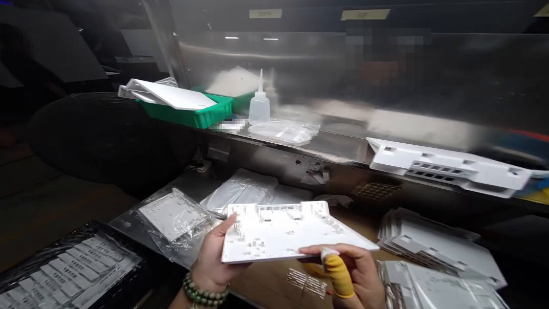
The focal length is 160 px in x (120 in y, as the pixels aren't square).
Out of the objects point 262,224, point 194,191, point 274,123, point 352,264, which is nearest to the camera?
point 352,264

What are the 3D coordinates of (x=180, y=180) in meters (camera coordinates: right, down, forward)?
(-0.503, 0.182, 0.791)

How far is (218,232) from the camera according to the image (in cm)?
23.7

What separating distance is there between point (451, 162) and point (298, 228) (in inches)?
12.90

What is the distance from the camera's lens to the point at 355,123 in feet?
1.552

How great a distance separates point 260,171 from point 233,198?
0.260 meters

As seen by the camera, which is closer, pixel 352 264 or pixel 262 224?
pixel 352 264

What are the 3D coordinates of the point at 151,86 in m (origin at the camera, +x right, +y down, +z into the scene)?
(-0.287, -0.207, 0.369)

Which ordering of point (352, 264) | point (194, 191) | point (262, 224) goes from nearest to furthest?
point (352, 264), point (262, 224), point (194, 191)

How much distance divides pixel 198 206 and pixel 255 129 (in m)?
0.435

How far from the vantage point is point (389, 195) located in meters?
0.612

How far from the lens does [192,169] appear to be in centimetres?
80.0

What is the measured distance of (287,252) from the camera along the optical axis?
0.210 m

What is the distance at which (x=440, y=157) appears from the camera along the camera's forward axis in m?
0.333

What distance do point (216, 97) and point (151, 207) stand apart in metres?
0.594

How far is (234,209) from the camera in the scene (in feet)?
1.045

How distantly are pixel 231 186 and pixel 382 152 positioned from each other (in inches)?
22.00

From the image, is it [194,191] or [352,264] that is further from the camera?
[194,191]

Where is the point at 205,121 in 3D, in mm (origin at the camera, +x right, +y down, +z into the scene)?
(-205, -125, 468)

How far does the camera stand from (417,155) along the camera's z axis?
0.337 m

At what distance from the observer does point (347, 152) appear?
0.466m

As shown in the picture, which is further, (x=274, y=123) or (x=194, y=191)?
(x=194, y=191)

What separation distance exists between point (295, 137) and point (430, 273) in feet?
1.882
